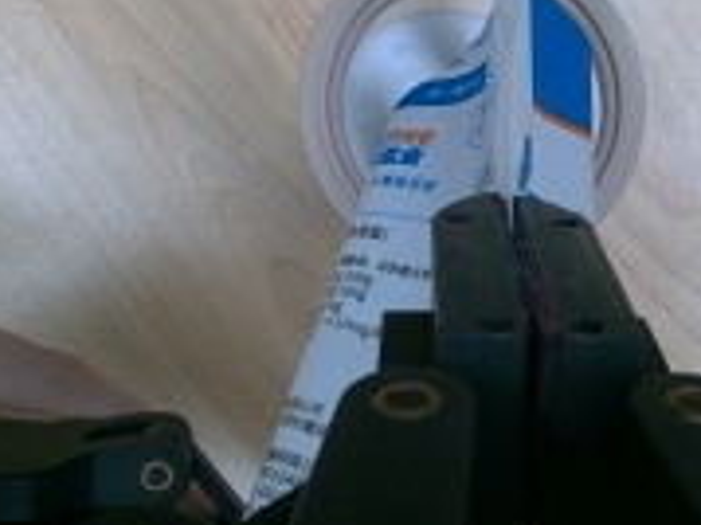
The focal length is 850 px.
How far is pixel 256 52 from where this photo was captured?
0.285m

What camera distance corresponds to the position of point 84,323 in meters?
0.293

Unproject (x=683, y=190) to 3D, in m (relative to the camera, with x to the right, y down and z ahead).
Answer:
(0.114, -0.025, 0.280)

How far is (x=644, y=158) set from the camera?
0.280m

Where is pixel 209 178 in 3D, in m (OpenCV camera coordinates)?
(-0.046, -0.028, 0.288)

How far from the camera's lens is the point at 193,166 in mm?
288

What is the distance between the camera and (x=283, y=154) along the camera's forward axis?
0.286 m

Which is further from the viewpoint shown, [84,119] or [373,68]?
[84,119]

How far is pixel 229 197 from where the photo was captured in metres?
0.288

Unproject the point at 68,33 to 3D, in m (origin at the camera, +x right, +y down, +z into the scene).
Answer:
(-0.092, -0.076, 0.289)

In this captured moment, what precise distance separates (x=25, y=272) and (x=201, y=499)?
17.3cm

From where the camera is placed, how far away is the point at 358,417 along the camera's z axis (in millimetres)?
72

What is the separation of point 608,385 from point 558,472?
0.034 ft

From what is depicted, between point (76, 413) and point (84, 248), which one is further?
point (84, 248)

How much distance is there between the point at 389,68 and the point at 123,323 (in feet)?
0.462

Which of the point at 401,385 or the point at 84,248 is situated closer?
the point at 401,385

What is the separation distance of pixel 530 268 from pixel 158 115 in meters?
0.216

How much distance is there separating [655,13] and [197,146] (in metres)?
0.161

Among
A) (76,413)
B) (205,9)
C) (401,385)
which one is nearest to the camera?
(401,385)

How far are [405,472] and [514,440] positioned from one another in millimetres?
22

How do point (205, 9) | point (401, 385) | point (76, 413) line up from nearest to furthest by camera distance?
1. point (401, 385)
2. point (76, 413)
3. point (205, 9)

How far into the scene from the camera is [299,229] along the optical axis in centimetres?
28.7

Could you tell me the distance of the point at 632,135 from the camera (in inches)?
7.48
